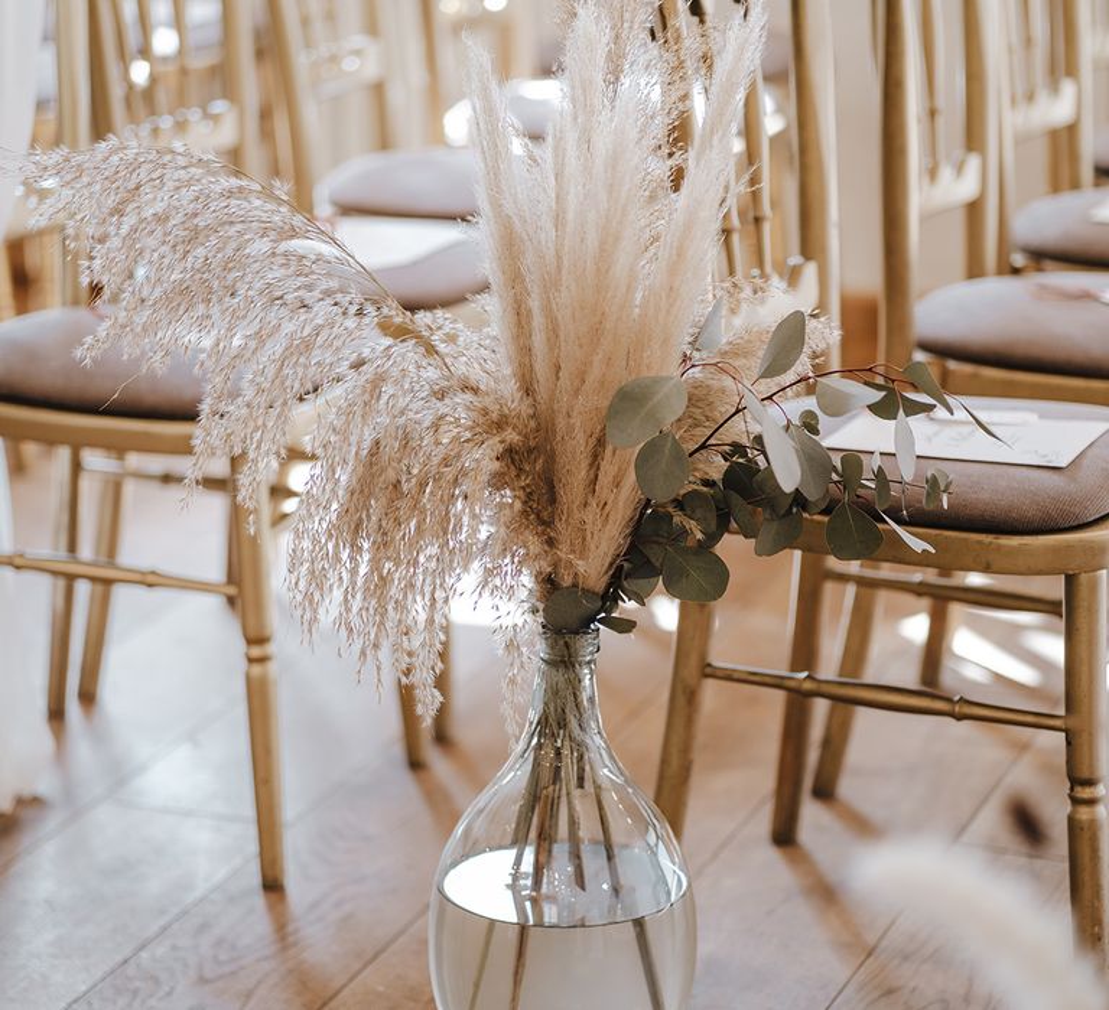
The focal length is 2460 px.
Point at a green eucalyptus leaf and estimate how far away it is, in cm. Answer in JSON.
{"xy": [776, 443], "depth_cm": 218.8}
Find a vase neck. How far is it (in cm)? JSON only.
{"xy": [568, 680], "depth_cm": 238.7}
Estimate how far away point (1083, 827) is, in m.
2.650
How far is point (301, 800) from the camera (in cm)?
345.6
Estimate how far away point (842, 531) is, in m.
2.398
